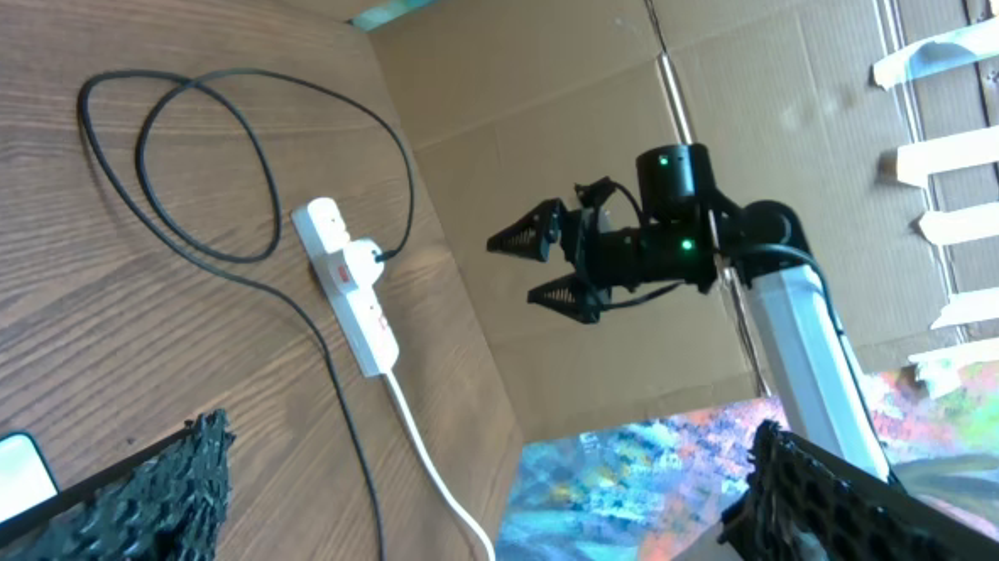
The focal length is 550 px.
Seen from the wrist camera, the phone sits off the gripper axis vertically, at 155mm down.
For the fingers to line up with the phone, the hand should shift 251mm left.
Counting only the direction the gripper points, the phone is ahead of the jaw tips by 128mm.
